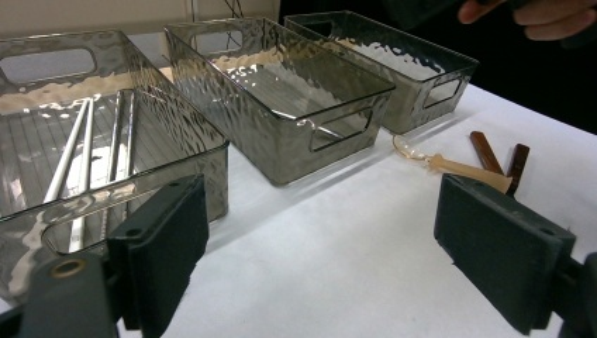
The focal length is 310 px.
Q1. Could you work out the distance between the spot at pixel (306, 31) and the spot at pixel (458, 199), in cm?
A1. 42.3cm

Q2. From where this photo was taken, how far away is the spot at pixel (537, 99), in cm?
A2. 72.4cm

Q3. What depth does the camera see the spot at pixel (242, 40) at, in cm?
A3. 46.4cm

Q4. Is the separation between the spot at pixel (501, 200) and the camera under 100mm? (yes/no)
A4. yes

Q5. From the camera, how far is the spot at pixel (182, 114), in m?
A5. 0.273m

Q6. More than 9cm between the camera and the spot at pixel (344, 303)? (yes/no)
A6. yes

